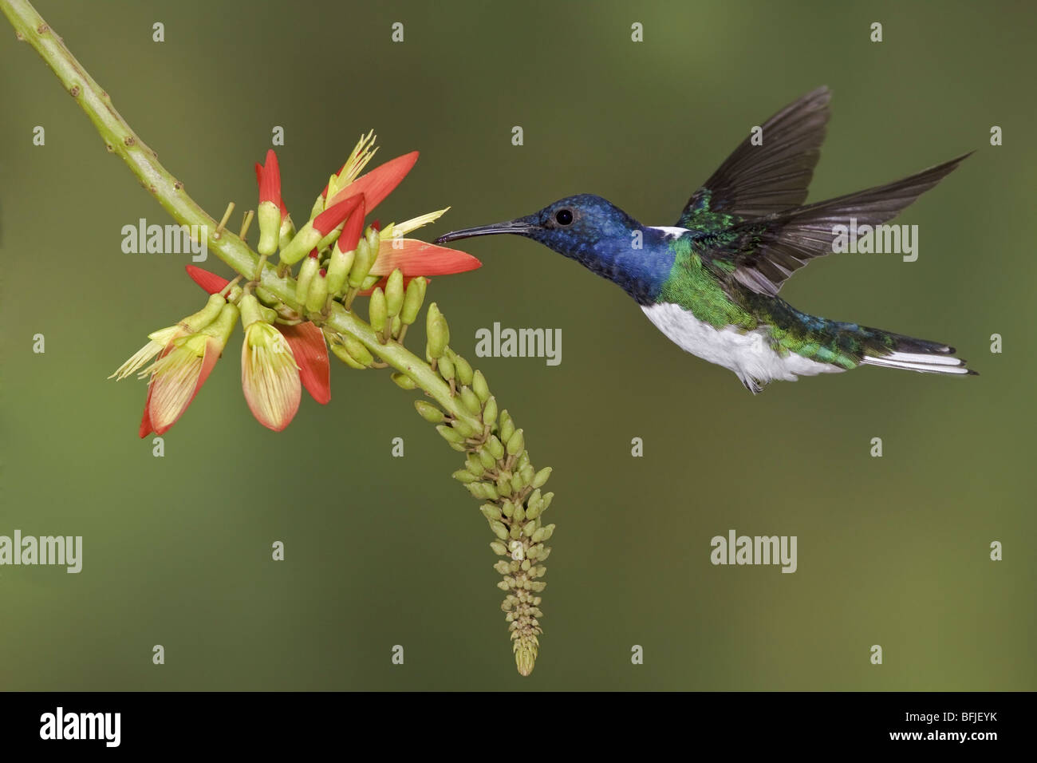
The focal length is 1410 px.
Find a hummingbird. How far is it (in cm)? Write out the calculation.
Pixel: (743, 258)
Endpoints: (439, 237), (963, 361)
Size in pixels = sqrt((963 - 439)^2 + (361 - 237)^2) = 538 px
Physical size ≈ 11.2 cm
Depth = focal length * physical size / size in pixels = 1410 * 11.2 / 538 = 29.4 cm
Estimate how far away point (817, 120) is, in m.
0.32
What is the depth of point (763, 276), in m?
0.29
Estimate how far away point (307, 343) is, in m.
0.22
